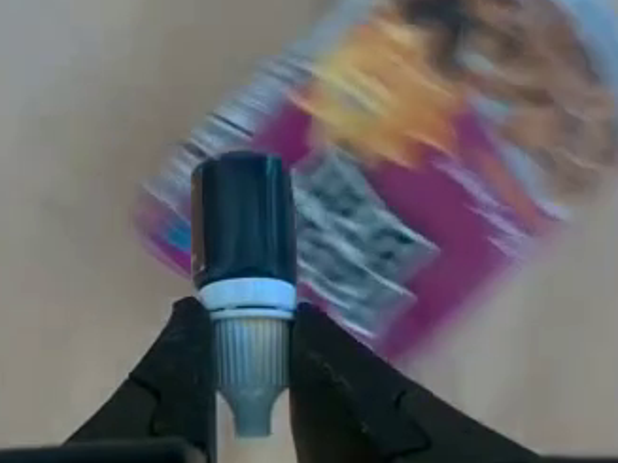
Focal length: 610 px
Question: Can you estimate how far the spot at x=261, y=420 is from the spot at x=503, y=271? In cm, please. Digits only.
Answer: 8.6

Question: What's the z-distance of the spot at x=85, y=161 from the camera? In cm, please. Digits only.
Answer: 16.4

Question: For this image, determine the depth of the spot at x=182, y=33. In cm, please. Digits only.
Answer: 16.6

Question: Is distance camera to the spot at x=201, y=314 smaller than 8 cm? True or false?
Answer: False.

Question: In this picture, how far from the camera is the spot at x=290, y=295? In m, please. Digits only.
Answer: 0.104

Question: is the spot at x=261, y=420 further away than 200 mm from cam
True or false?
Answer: False.

